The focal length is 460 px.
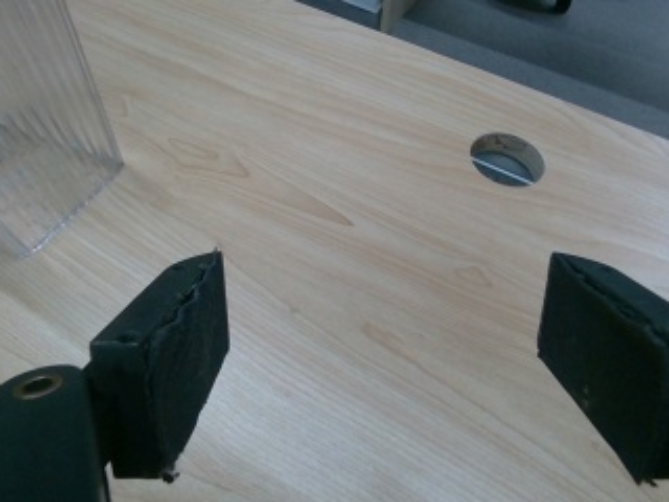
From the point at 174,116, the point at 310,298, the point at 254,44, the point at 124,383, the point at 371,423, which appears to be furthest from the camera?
the point at 254,44

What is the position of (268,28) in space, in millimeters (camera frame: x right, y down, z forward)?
(-53, -180, 368)

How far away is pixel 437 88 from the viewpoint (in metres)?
0.336

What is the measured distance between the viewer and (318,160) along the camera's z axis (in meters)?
0.289

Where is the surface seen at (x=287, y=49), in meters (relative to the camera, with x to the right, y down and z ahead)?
(-0.036, -0.157, 0.353)

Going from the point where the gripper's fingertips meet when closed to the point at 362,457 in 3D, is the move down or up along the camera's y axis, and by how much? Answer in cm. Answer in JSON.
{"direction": "down", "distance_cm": 8.0}

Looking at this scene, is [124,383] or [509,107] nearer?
[124,383]

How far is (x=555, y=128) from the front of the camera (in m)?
0.319

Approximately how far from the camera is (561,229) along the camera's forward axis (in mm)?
269

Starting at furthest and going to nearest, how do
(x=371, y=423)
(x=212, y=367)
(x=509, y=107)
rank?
(x=509, y=107)
(x=371, y=423)
(x=212, y=367)

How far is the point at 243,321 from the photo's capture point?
22.6cm

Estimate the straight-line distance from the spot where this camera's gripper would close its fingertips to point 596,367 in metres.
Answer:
0.050

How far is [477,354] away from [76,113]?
0.232m

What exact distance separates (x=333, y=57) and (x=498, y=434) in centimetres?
28.5

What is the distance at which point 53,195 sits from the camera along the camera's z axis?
23.6 centimetres

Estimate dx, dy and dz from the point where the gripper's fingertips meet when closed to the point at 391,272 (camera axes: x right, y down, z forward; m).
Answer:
(0.020, 0.003, 0.134)

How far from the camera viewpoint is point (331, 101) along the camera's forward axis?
321mm

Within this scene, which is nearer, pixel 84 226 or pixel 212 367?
pixel 212 367

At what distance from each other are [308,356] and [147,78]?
9.30 inches

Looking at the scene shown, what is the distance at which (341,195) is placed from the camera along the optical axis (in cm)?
27.4

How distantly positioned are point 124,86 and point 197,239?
0.145 m

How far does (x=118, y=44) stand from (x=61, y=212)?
166 millimetres

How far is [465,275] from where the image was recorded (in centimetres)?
24.8

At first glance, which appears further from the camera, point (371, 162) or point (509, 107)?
point (509, 107)

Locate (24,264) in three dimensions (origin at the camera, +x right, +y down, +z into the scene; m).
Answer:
(-0.161, 0.007, 0.238)

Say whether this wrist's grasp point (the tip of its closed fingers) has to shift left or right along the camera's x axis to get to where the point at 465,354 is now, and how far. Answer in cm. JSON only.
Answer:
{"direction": "right", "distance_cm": 5.3}

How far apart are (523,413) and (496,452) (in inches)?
0.93
